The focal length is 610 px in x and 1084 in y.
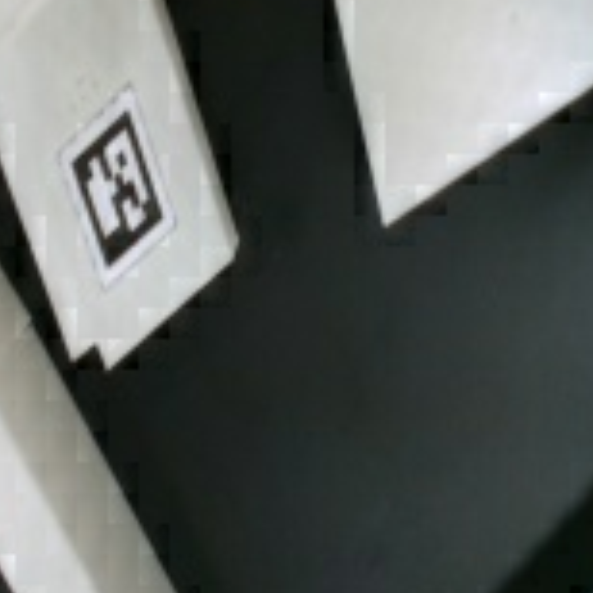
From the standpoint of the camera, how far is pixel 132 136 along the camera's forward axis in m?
0.170

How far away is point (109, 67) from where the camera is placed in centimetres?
16.7

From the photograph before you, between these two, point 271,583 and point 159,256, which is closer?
point 159,256

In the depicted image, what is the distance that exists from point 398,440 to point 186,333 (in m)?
0.070

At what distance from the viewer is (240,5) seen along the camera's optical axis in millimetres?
174

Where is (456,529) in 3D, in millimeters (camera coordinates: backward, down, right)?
(-198, 42, 51)

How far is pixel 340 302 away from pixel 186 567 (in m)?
0.074

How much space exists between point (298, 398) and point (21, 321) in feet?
0.292

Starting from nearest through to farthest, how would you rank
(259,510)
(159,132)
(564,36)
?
(564,36) → (159,132) → (259,510)

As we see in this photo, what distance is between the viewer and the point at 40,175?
0.567ft

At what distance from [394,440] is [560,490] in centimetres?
5.1

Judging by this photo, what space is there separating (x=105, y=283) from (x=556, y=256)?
0.433 ft

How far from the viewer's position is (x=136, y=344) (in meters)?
0.180

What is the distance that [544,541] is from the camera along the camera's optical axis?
0.645ft

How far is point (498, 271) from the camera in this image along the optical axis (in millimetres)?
183

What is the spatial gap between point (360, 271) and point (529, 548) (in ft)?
0.245

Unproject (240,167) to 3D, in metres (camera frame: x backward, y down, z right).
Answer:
(-0.182, -0.022, -0.017)

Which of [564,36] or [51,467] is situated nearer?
[564,36]

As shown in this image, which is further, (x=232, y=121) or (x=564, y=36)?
(x=232, y=121)

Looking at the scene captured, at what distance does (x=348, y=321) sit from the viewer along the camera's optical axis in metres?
0.188

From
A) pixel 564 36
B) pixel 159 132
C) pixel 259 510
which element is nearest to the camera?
pixel 564 36

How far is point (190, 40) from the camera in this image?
176 millimetres

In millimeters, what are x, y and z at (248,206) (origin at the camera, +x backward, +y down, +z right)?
(-183, -15, -15)
